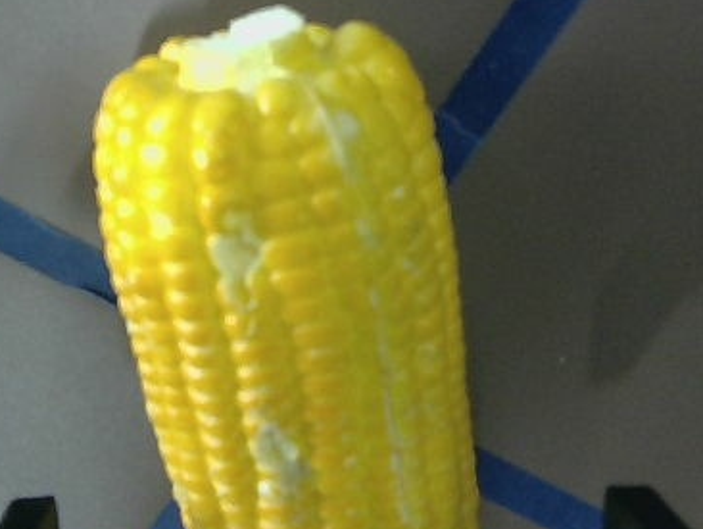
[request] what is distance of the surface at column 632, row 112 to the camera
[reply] 161 mm
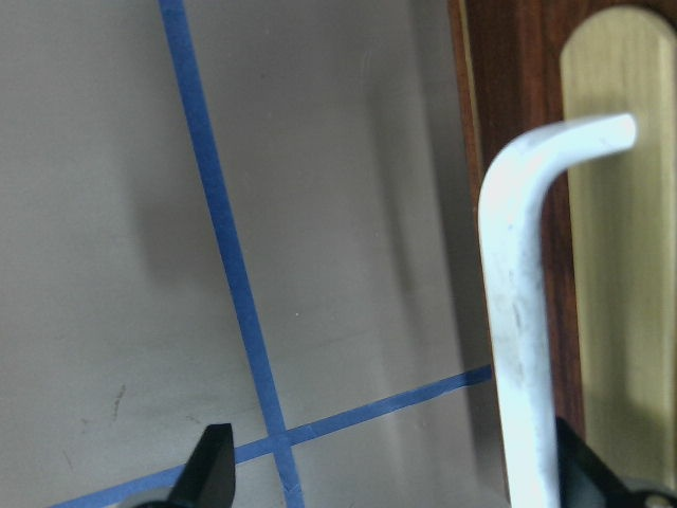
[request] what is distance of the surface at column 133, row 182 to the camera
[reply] 222 mm
